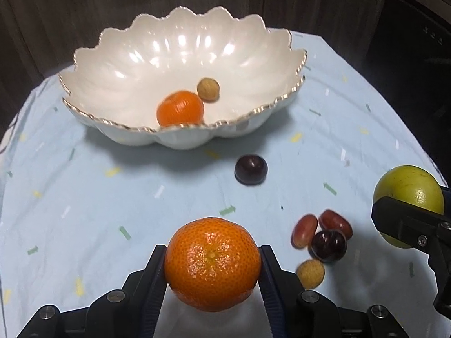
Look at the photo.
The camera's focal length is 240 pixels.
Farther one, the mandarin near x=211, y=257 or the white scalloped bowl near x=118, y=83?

The white scalloped bowl is more distant.

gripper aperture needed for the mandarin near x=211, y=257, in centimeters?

Around 4.2 centimeters, I'd say.

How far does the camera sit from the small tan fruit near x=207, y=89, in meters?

Approximately 0.253 meters.

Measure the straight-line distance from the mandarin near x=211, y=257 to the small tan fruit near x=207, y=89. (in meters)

About 0.210 meters apart.

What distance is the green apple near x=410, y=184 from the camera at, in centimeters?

Its depth is about 9.4 centimeters.

